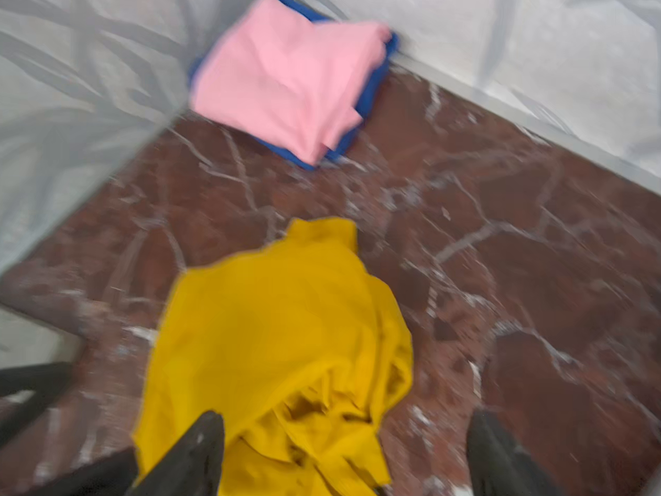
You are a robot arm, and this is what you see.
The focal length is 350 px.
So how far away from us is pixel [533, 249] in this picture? 0.382 meters from the camera.
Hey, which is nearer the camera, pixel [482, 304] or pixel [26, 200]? Pixel [482, 304] is closer to the camera.
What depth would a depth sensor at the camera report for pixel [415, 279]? The camera is 0.387 meters from pixel [415, 279].
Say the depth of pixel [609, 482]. Somewhere near 0.302 meters.
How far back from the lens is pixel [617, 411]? 0.319 meters.
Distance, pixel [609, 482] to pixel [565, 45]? Around 0.408 meters, point to point.
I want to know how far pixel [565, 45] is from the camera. 0.381 meters.
